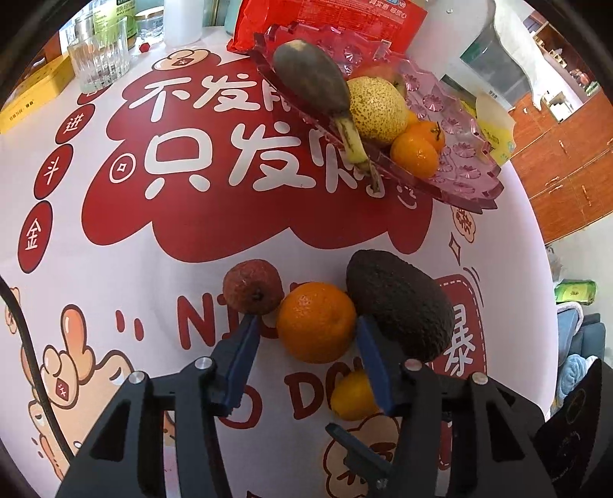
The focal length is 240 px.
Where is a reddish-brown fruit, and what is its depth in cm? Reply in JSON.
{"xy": [253, 287], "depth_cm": 11.6}
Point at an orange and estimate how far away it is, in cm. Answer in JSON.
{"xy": [315, 321], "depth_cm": 11.0}
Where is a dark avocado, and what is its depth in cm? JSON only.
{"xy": [402, 302], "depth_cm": 11.4}
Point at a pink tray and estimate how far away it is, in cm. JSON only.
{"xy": [471, 168], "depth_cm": 19.1}
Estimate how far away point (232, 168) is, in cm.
16.1
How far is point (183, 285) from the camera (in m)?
0.129
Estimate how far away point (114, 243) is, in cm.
12.0
